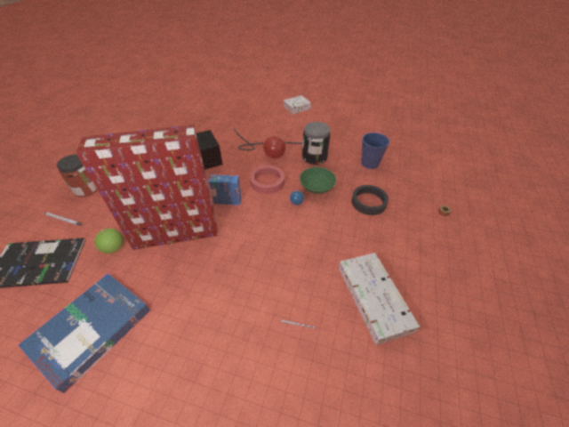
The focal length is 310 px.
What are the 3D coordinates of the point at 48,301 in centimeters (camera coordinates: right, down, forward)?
(-49.6, 18.4, 65.3)

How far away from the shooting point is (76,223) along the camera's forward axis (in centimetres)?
79.2

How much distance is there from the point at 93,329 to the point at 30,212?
460 millimetres

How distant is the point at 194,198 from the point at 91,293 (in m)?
0.28

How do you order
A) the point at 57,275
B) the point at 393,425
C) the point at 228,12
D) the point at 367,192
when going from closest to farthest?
1. the point at 393,425
2. the point at 57,275
3. the point at 367,192
4. the point at 228,12

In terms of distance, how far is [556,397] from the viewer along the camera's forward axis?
1.752ft

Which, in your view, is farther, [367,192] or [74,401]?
[367,192]

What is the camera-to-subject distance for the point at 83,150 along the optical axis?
0.54 m

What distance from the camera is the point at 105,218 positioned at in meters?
0.81

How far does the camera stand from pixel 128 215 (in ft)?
2.18

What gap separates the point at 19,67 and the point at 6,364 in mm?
1529

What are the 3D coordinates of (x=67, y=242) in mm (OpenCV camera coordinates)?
(-522, 69, 747)

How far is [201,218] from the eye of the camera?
2.356 feet

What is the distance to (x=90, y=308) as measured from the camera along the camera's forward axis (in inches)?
24.08

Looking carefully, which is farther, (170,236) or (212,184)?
(212,184)

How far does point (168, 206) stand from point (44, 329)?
0.32 metres

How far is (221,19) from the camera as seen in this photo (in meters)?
2.01
